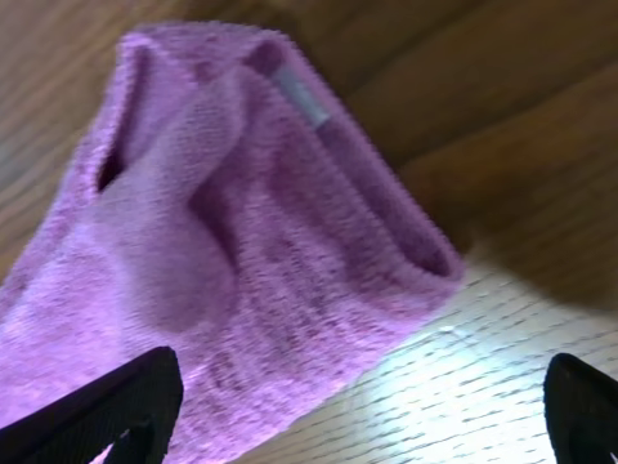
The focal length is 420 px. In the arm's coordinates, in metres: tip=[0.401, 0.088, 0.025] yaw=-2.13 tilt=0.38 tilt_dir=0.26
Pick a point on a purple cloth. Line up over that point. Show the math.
Purple cloth: at (238, 245)
Going straight down, the gripper lands at: (375, 354)
Error right in the image ≈ -0.044 m
Error up in the image ≈ 0.025 m
Image right, in the arm's axes = (cos(yaw), sin(yaw)) = (cos(-2.13), sin(-2.13)) = (-0.531, -0.848)
Image up, in the arm's axes = (-sin(yaw), cos(yaw)) = (0.848, -0.531)
Move = error right × image right + error up × image up = -0.044 × (-0.531, -0.848) + 0.025 × (0.848, -0.531) = (0.045, 0.024) m
Target = tip + move = (0.401, 0.088) + (0.045, 0.024) = (0.446, 0.112) m
Length of the move = √(0.045² + 0.024²) = 0.051 m
Lined up to begin with (within 0.02 m)? 0.051 ≥ 0.02, so no
